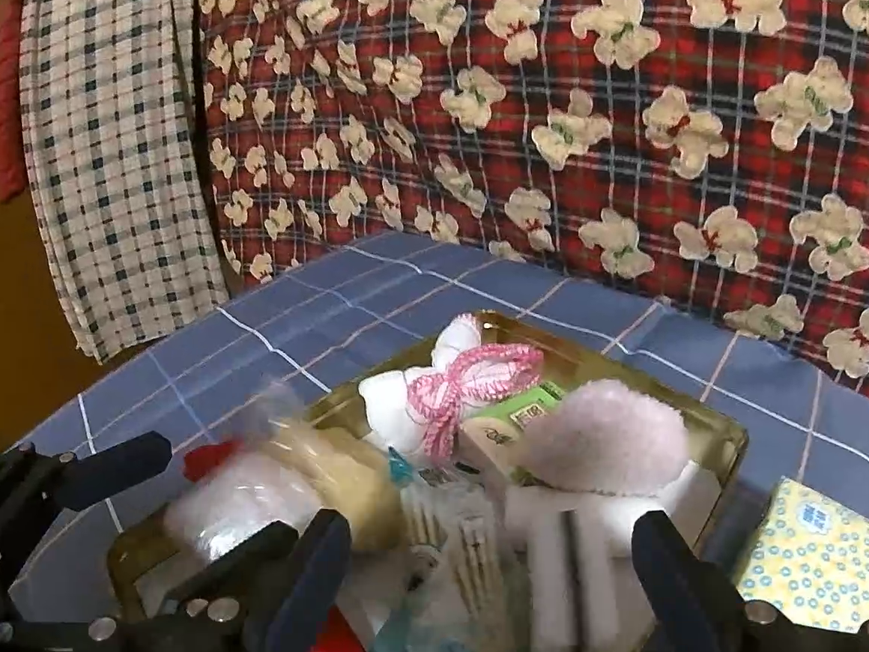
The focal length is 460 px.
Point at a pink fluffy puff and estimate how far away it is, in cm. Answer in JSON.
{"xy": [610, 438], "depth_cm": 18.4}
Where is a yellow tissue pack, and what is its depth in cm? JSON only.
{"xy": [827, 566], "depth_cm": 14.8}
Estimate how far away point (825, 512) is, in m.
0.171
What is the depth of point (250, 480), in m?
0.158
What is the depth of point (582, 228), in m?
0.417
